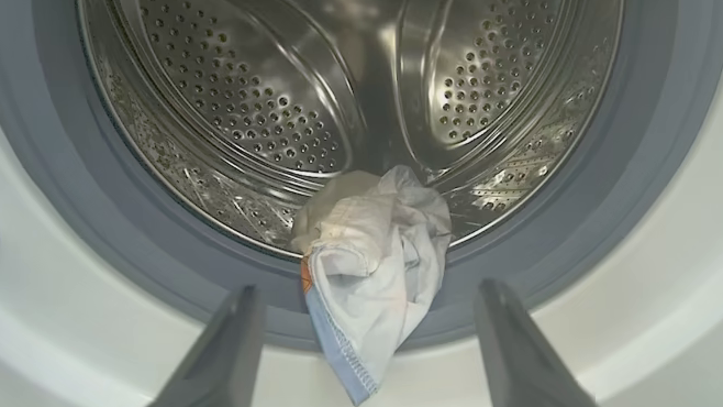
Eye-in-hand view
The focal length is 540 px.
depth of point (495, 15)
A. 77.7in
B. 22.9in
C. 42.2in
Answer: B
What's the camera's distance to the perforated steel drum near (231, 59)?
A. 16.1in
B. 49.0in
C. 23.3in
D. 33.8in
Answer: C
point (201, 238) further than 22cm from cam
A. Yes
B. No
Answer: A
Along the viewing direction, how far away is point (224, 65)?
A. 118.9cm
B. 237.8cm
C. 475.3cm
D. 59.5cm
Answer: D
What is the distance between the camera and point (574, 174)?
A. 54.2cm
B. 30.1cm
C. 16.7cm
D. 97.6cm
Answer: B
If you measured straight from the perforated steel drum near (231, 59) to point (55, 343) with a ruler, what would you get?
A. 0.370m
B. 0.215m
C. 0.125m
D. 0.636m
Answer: A
